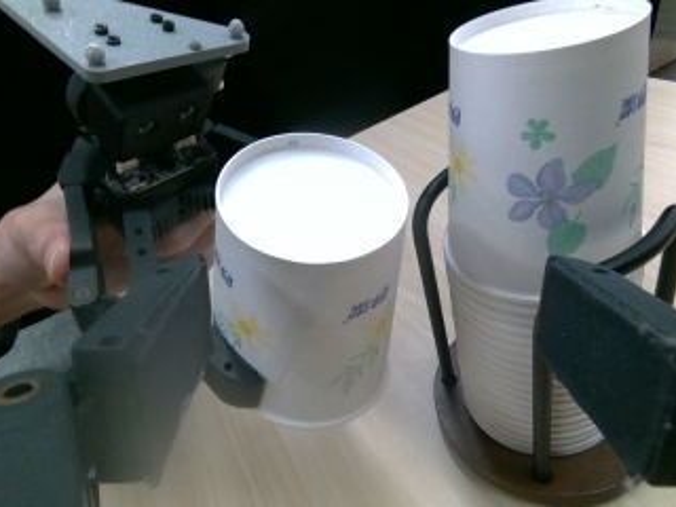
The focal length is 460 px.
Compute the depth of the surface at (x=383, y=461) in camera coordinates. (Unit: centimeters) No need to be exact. 24 centimeters.
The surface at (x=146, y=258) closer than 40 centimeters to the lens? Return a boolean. true
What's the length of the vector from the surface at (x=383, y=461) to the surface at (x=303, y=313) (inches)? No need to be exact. Around 6 inches, point to point.
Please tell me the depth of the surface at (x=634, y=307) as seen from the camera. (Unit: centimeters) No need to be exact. It's 7 centimeters away.
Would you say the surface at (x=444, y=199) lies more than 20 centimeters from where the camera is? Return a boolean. true
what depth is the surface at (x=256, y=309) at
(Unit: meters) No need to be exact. That's 0.13 meters.
